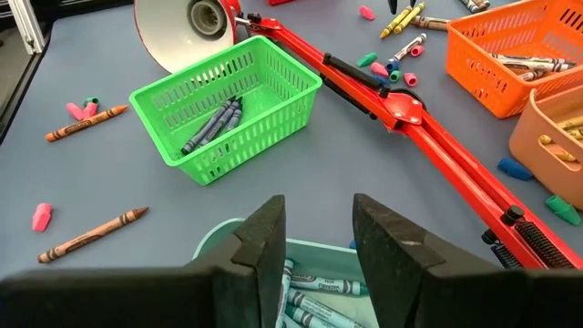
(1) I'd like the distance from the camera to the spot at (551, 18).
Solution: 13 in
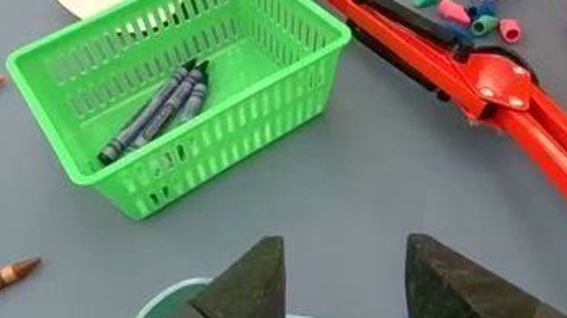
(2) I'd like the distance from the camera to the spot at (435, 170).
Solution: 11 in
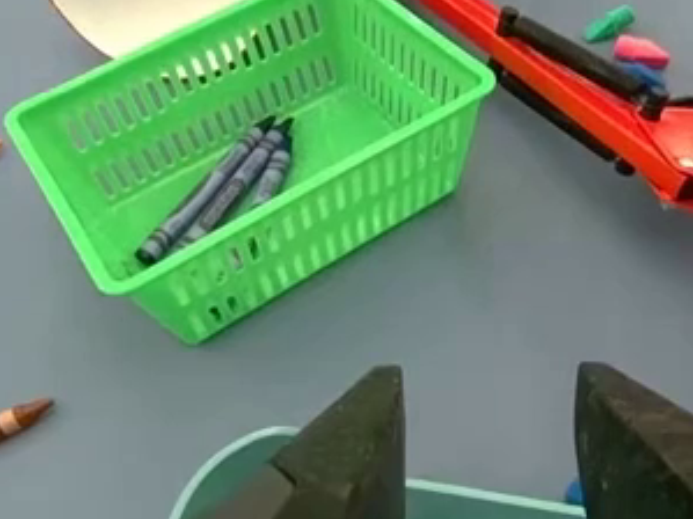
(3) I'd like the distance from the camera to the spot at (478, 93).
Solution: 10 in
